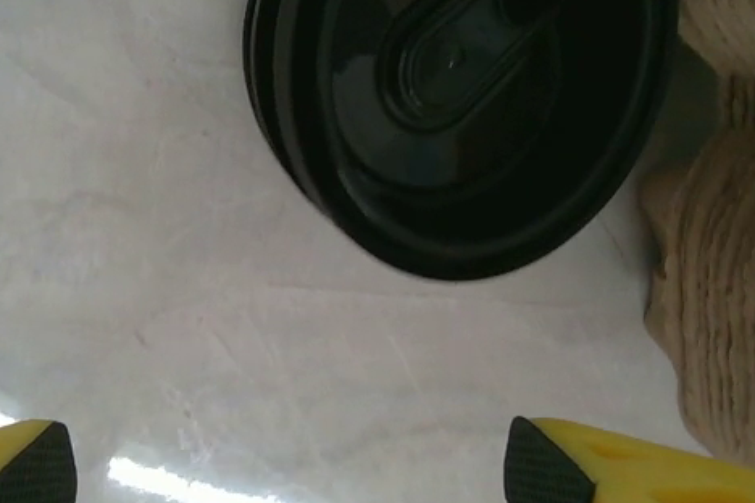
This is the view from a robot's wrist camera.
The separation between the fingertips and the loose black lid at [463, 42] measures 0.093 m.
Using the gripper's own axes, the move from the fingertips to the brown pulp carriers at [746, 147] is 0.105 m to the right, 0.023 m up and 0.067 m forward.
